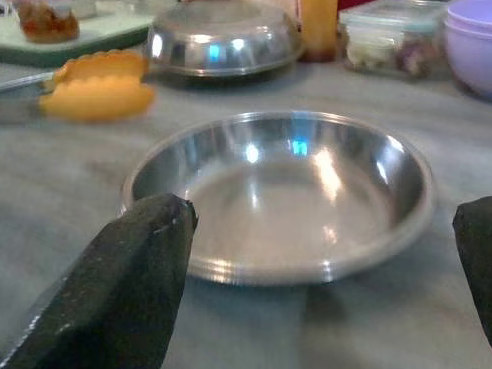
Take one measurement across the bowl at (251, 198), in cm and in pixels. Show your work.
Real span ~ 14.3 cm
Opposite edges: (122, 198), (434, 198)
Span in pixels = 434 - 122 = 312 px
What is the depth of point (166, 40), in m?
0.375
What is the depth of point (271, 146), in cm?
24.6
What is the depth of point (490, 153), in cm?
28.0
